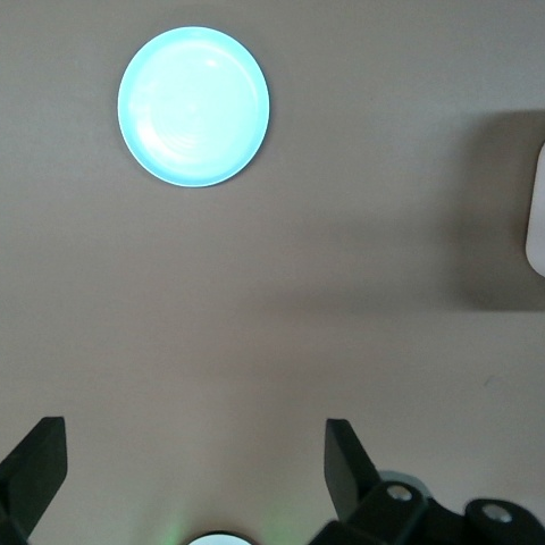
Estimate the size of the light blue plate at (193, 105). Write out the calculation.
Physical span: about 18.6 cm
Opposite edges: (193, 27), (193, 186)
Apparent span = 186 - 27 = 159 px
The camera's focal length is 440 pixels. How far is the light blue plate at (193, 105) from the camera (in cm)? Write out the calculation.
Distance = focal length * physical span / apparent span = 440 * 18.6 / 159 = 51.5 cm
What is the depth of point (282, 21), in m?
0.525
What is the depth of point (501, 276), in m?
0.584
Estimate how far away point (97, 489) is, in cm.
68.0
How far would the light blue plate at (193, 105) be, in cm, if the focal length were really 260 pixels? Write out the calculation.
Distance = focal length * physical span / apparent span = 260 * 18.6 / 159 = 30.4 cm
